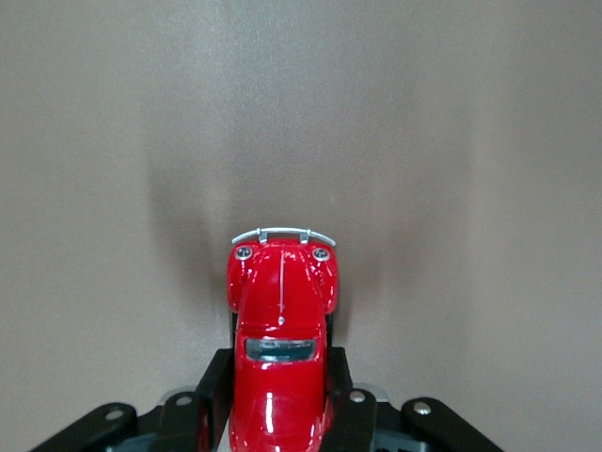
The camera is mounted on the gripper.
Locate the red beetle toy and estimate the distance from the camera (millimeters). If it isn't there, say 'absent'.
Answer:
[280, 353], 135 mm
